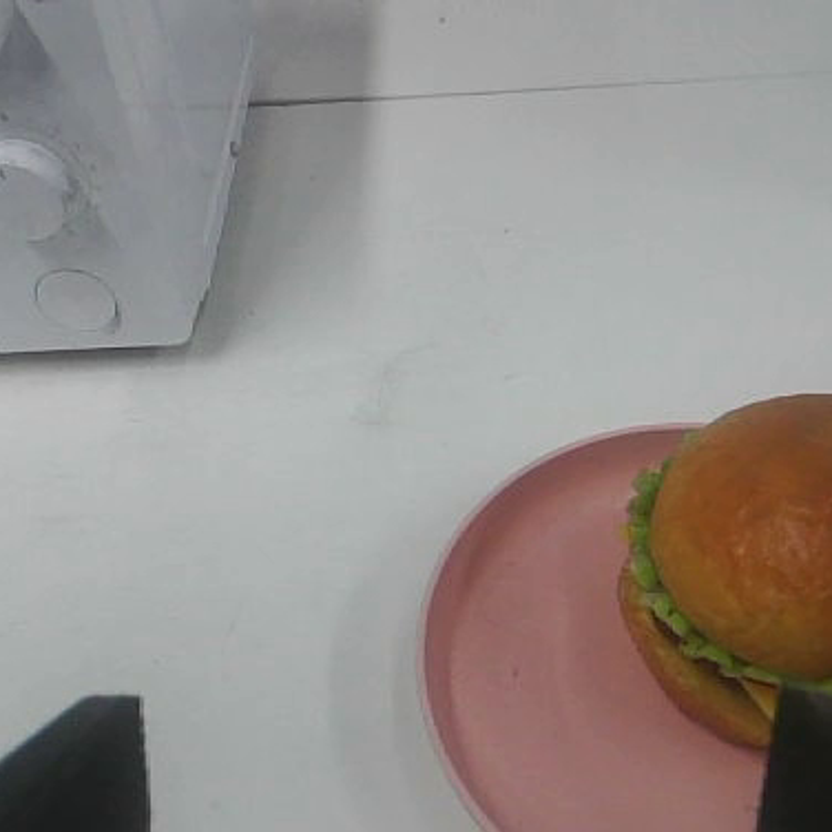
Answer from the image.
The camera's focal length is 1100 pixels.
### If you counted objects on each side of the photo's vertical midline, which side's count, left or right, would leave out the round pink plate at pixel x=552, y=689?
left

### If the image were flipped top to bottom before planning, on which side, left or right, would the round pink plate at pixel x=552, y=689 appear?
right

